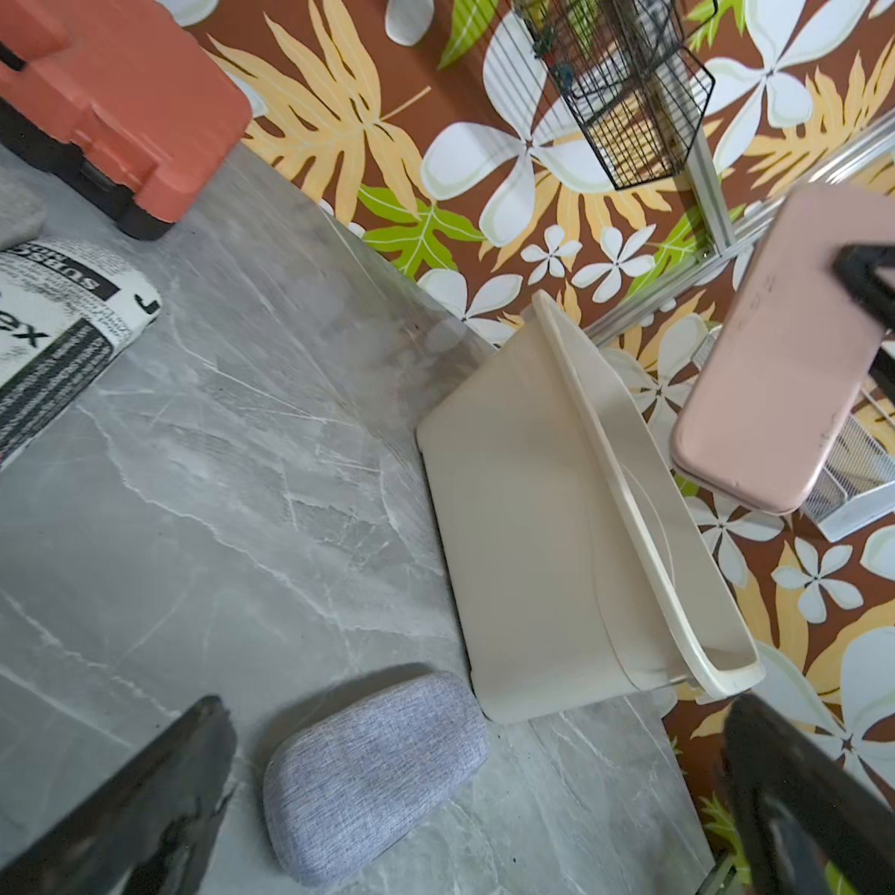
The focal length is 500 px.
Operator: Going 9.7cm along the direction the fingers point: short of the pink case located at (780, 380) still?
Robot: yes
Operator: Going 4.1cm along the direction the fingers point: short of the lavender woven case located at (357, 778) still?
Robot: yes
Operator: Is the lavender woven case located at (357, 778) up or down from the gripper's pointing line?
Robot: down
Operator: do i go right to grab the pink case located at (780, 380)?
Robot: yes
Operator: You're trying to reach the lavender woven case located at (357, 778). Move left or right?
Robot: left
